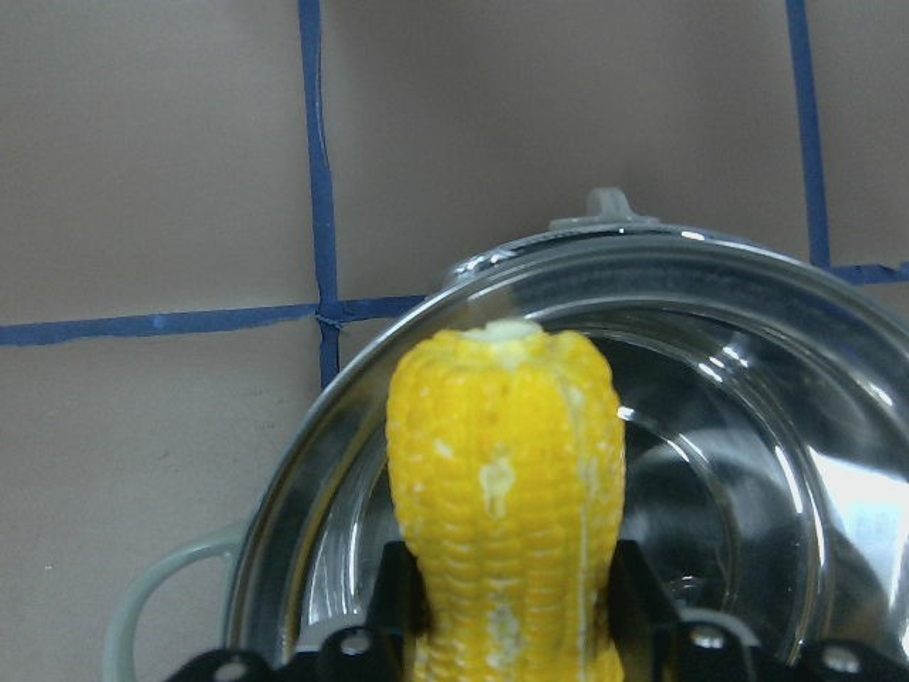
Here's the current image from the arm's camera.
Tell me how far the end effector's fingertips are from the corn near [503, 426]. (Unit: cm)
Something like 4.4 cm.
